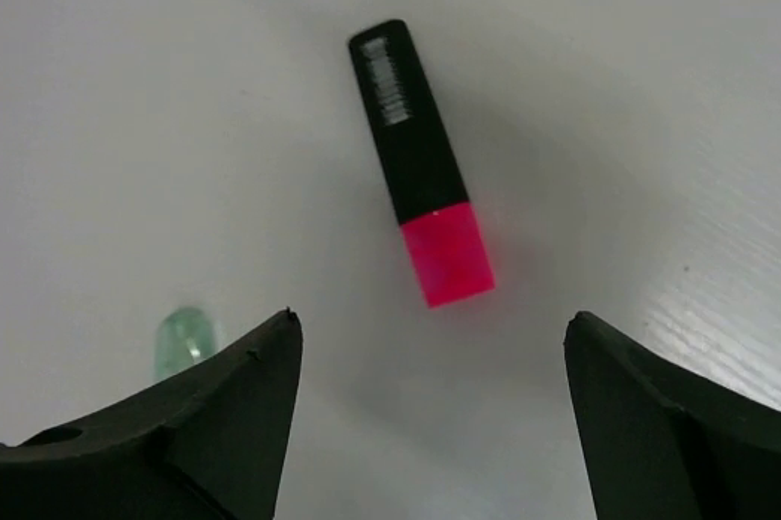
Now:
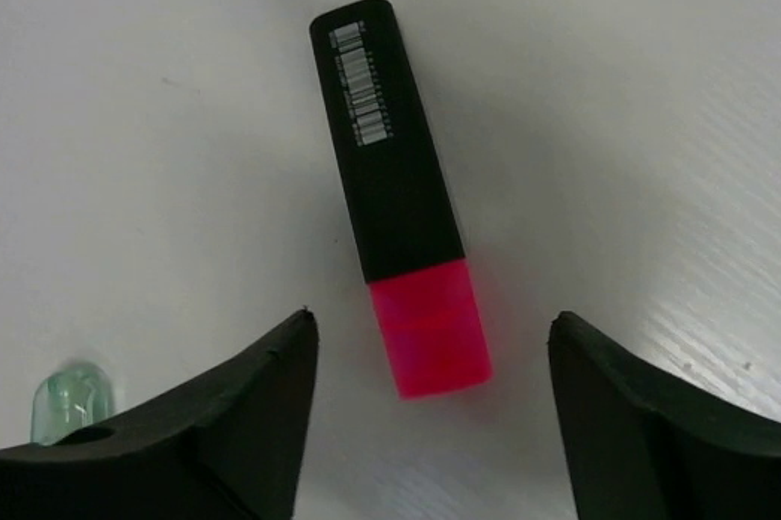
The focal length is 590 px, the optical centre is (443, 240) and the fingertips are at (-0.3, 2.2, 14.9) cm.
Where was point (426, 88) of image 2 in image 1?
[438, 94]
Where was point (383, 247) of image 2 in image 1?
[408, 197]
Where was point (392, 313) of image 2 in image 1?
[418, 245]
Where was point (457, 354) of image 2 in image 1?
[467, 270]
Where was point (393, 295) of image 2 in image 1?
[418, 231]
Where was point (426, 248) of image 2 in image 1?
[440, 197]
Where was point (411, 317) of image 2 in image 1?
[432, 247]
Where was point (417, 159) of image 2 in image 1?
[430, 134]
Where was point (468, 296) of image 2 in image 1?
[474, 230]
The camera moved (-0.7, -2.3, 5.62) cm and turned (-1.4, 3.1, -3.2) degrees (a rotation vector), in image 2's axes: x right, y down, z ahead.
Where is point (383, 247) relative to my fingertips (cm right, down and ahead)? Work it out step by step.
In image 1: (408, 197)
Lens distortion: small
Without the rotation = (408, 197) rotated by (1.4, -3.1, 3.2) degrees = (379, 179)
Parallax in y = 179 - 247 = -68 px
Pixels from centre = 179 - 240 = -61 px
Depth = (focal length × move down - pixels from centre × move ahead) / parallax = (590 × (-2.3) - (-61) × 5.62) / (-68) = (-1357 - (-342.82)) / (-68) = -1014.18 / (-68) = 14.9 cm
Right of the camera = (x - centre x) × depth / focal length = (383 - 443) × 14.9 / 590 = -1.5 cm
Down from the camera = (y - centre y) × depth / focal length = (247 - 240) × 14.9 / 590 = 0.2 cm
Offset = (right, down, depth) - fingertips = (-1.5, 0.2, 14.9) - (-0.3, 2.2, 14.9) = (-1.2, -2.0, 0.0) cm
Would the fingertips close on that exact spot? no
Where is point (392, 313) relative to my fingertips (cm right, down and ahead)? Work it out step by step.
In image 1: (418, 245)
Lens distortion: small
Without the rotation = (418, 245) rotated by (1.4, -3.1, 3.2) degrees = (386, 228)
Parallax in y = 228 - 313 = -85 px
Pixels from centre = 228 - 240 = -12 px
Depth = (focal length × move down - pixels from centre × move ahead) / parallax = (590 × (-2.3) - (-12) × 5.62) / (-85) = (-1357 - (-67.44)) / (-85) = -1289.56 / (-85) = 15.2 cm
Right of the camera = (x - centre x) × depth / focal length = (392 - 443) × 15.2 / 590 = -1.3 cm
Down from the camera = (y - centre y) × depth / focal length = (313 - 240) × 15.2 / 590 = 1.9 cm
Offset = (right, down, depth) - fingertips = (-1.3, 1.9, 15.2) - (-0.3, 2.2, 14.9) = (-1.0, -0.3, 0.3) cm
Would the fingertips close on that exact spot? yes
